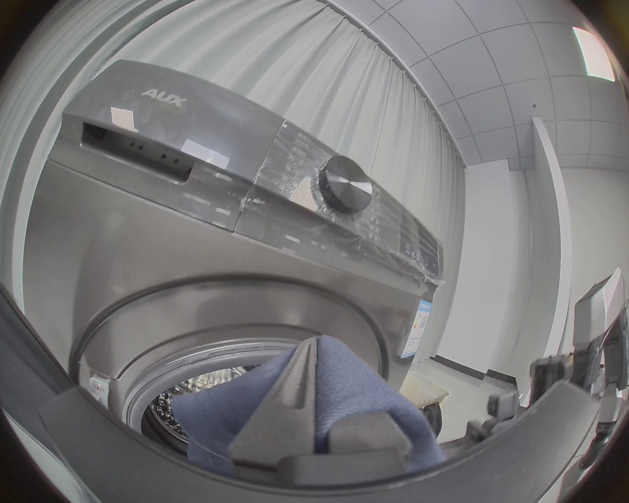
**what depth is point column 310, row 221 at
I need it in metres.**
Approx. 0.155 m

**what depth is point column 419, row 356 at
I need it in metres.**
Approx. 1.611 m

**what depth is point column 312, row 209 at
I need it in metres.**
Approx. 0.149 m

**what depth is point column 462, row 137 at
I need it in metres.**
Approx. 1.764 m

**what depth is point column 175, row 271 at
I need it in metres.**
Approx. 0.108 m

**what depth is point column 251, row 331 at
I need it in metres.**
Approx. 0.150 m

